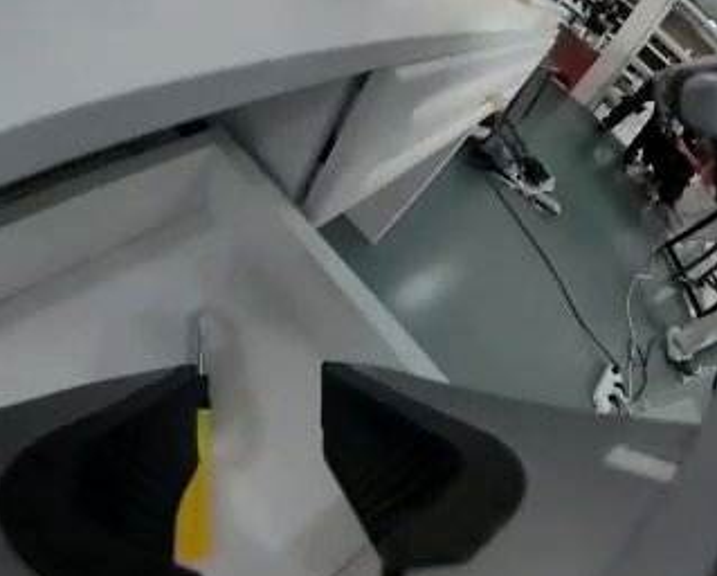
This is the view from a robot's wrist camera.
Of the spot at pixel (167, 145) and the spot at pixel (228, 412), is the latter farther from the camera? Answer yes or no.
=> Yes.
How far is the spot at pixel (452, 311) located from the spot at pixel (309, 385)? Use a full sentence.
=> The spot at pixel (452, 311) and the spot at pixel (309, 385) sit about 881 mm from each other.
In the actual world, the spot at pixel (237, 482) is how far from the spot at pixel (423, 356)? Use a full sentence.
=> The estimated distance from the spot at pixel (423, 356) to the spot at pixel (237, 482) is 147 mm.
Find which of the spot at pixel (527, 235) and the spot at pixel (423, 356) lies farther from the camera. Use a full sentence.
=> Comparing the spot at pixel (527, 235) with the spot at pixel (423, 356), the object at greater depth is the spot at pixel (527, 235).
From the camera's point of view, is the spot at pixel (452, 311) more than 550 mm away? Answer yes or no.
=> Yes.
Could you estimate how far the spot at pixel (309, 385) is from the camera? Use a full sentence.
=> The distance between the camera and the spot at pixel (309, 385) comes out to 257 mm.
